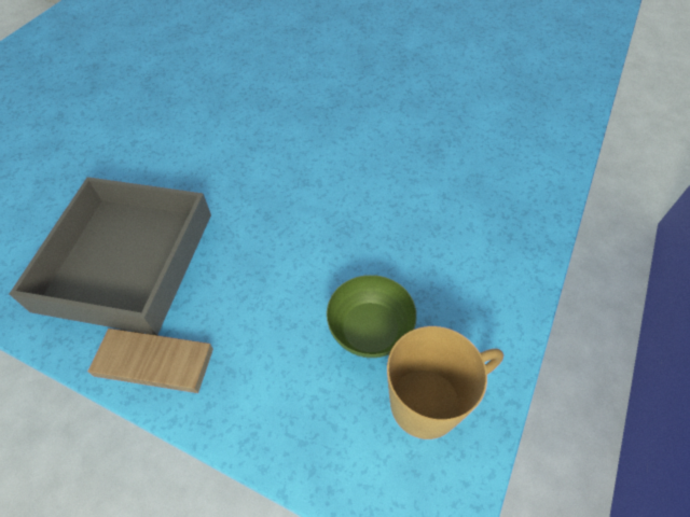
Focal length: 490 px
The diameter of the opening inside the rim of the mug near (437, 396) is 9.0 cm.
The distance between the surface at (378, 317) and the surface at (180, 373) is 23.6 cm.
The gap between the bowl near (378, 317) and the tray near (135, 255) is 19.9 cm.
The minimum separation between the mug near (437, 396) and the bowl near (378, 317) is 1.4 cm.
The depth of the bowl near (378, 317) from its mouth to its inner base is 3.5 cm.
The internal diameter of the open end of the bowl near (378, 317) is 10.0 cm.
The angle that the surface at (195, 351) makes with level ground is 0°.
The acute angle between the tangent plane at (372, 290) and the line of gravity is 32°.
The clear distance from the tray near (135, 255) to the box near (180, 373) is 0.6 cm.
